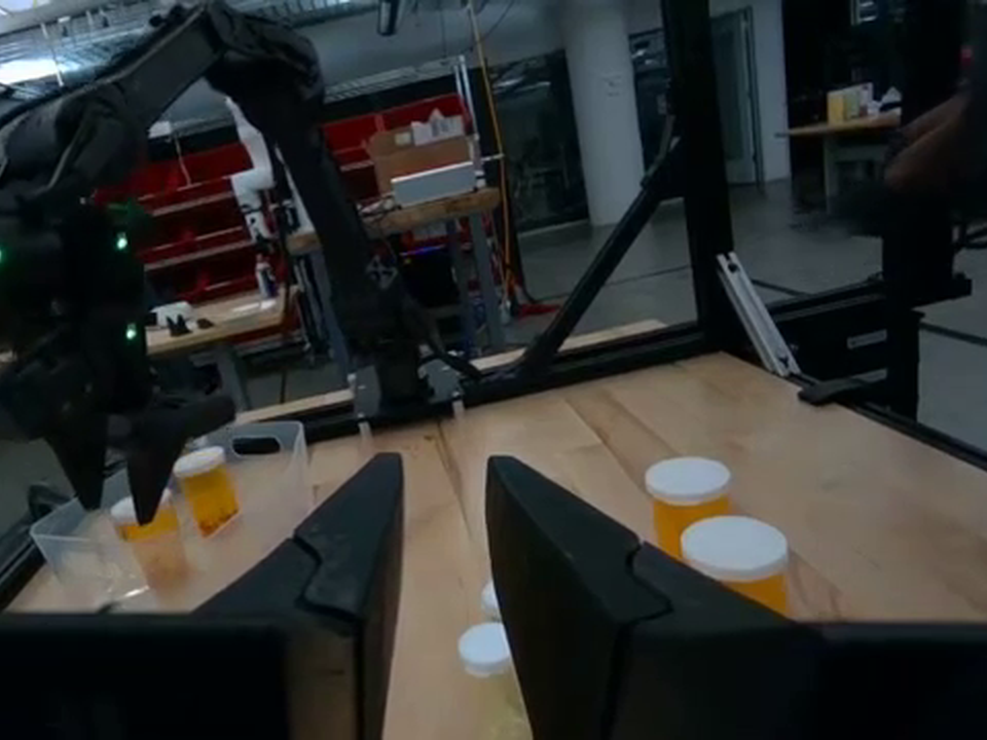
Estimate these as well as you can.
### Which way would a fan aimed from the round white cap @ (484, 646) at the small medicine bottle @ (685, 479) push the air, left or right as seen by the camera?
Right

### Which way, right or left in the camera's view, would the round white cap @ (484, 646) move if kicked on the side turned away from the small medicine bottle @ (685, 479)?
Right

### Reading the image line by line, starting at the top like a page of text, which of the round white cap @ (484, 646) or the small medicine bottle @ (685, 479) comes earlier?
The small medicine bottle

